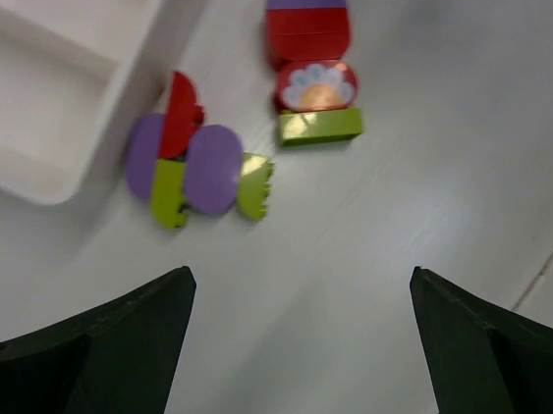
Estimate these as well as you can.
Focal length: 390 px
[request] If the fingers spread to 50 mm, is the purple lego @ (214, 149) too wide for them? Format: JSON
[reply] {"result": false}
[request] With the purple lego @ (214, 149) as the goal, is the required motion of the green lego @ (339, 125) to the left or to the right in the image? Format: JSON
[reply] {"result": "left"}
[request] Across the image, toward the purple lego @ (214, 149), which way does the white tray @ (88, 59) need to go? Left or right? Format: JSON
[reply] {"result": "right"}
